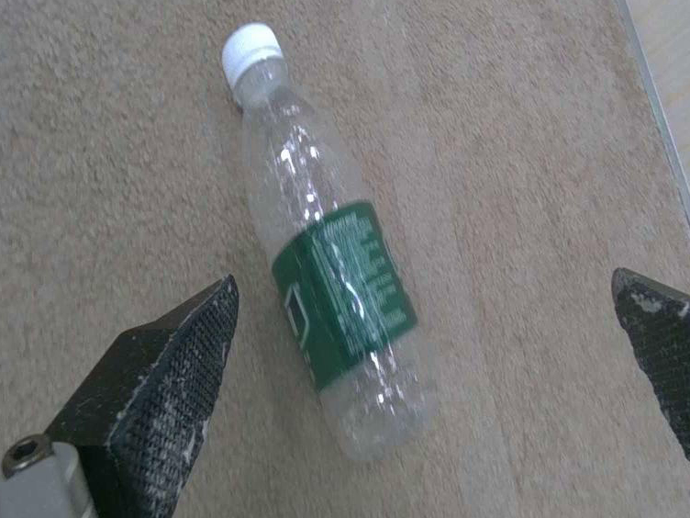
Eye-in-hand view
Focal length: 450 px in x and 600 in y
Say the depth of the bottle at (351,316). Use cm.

About 20.0 centimetres.

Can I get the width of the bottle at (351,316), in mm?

About 55 millimetres.

